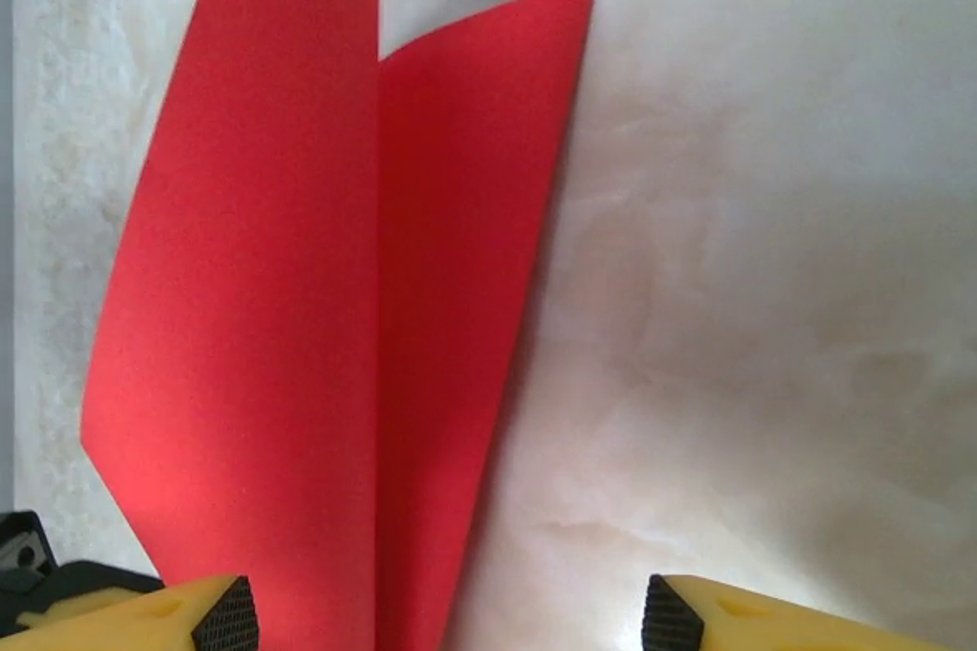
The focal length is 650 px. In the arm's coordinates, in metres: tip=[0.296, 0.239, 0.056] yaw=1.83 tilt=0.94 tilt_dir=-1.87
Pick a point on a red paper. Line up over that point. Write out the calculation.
Red paper: at (283, 323)
Spot straight below the gripper: (630, 546)
Offset right in the picture ≈ -0.033 m
Offset up in the picture ≈ 0.042 m
Picture right, in the arm's axes = (cos(yaw), sin(yaw)) = (cos(1.83), sin(1.83)) = (-0.256, 0.967)
Picture up, in the arm's axes = (-sin(yaw), cos(yaw)) = (-0.967, -0.256)
Move = offset right * picture right + offset up * picture up = -0.033 * (-0.256, 0.967) + 0.042 * (-0.967, -0.256) = (-0.032, -0.043) m
Target = tip + move = (0.296, 0.239) + (-0.032, -0.043) = (0.264, 0.196) m
Length of the move = sqrt((-0.032)^2 + (-0.043)^2) = 0.054 m
Lined up before the move (within 0.02 m)? 0.054 >= 0.02, so no
